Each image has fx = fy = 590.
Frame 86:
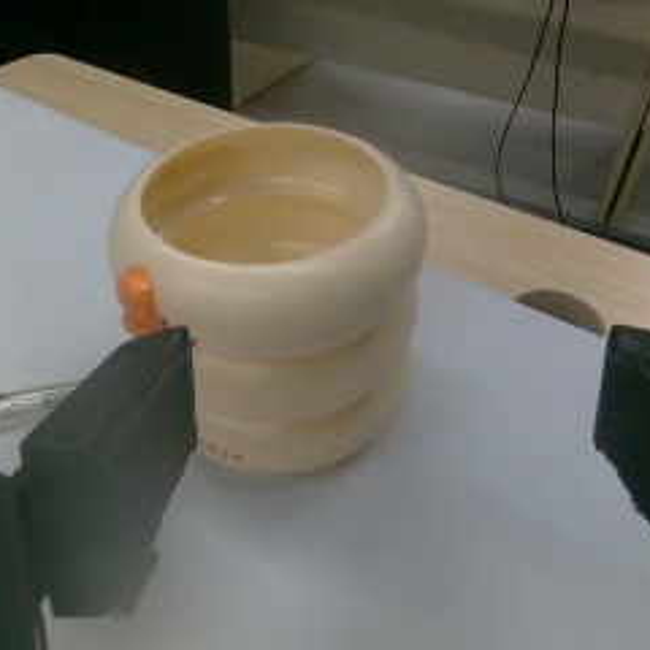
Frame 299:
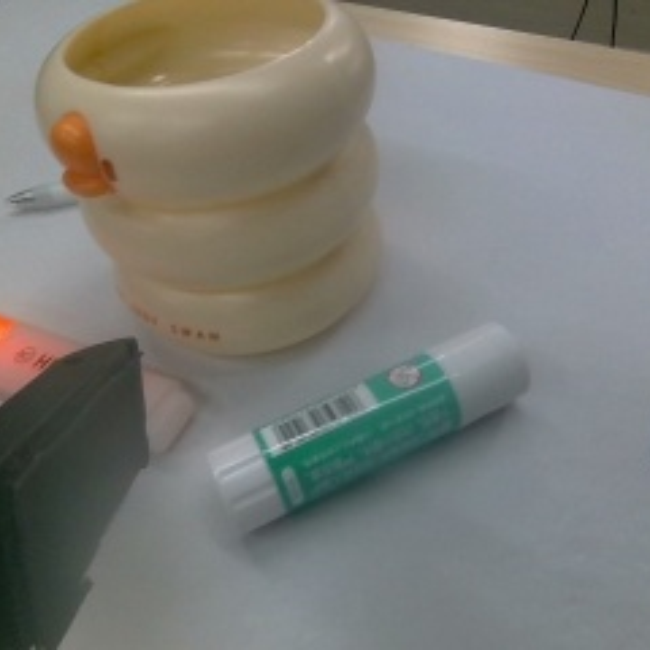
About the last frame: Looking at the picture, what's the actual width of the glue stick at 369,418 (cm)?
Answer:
2.3
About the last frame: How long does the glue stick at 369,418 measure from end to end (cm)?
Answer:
9.5
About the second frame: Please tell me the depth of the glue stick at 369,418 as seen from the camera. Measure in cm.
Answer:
16.2
